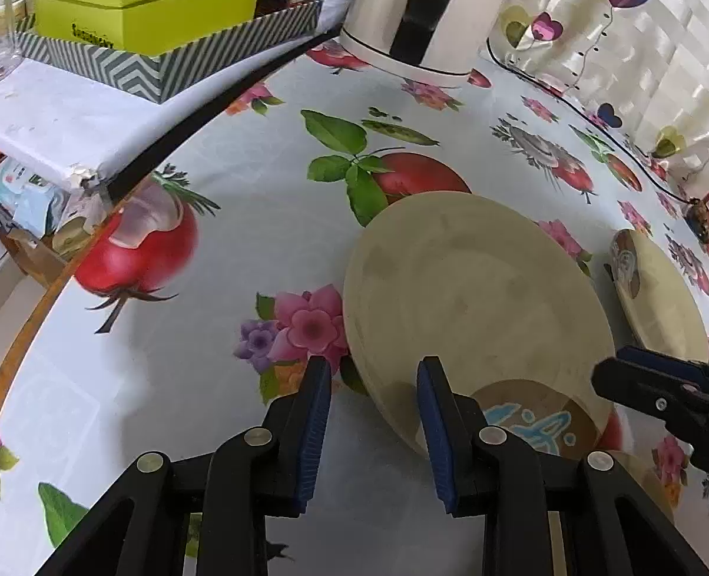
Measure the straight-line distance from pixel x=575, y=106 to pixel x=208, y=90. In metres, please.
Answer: 0.502 meters
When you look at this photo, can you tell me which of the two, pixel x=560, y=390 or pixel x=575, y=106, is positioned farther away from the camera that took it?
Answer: pixel x=575, y=106
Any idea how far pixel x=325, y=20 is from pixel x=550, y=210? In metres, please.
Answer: 0.333 meters
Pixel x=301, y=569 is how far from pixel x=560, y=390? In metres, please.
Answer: 0.135 meters
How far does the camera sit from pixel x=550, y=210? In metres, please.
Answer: 0.239 meters
